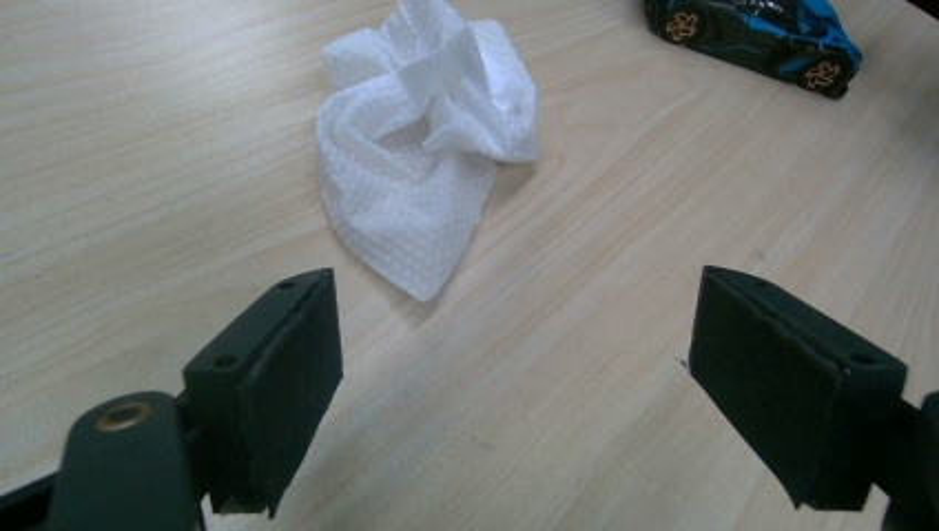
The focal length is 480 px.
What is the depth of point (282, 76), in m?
0.196
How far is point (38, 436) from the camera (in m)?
0.115
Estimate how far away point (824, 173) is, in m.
0.248
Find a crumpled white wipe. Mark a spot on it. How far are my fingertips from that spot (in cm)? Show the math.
Where the fingertips would meet: at (510, 297), depth ≈ 11.4 cm
Crumpled white wipe: at (428, 142), depth ≈ 16.8 cm
Ahead = object depth − fingertip depth = 16.8 − 11.4 = 5.4 cm
Right of the fingertips ≈ -2.4 cm
Down from the fingertips ≈ -5.1 cm
Total distance = √(ahead² + right² + down²) = √(5.4² + (-2.4)² + (-5.1)²) = 7.8 cm
